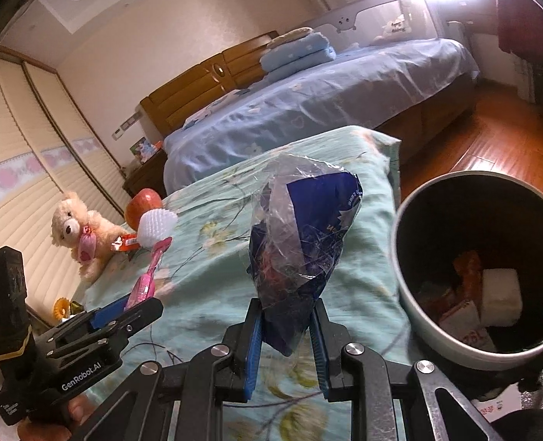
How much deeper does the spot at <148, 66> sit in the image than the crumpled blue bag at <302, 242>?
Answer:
177.2 centimeters.
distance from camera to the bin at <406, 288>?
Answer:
14.4 centimeters.
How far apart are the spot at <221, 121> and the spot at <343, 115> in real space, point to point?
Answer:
36.2 centimeters.
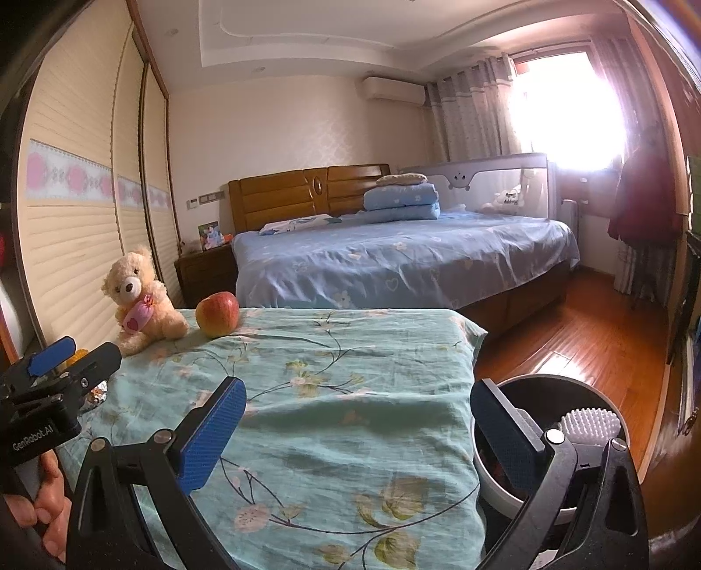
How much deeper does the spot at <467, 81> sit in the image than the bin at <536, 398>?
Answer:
174.9 centimeters.
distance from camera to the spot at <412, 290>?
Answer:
75.5 centimeters.
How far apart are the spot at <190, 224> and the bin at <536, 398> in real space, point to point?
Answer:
270.0 centimeters.
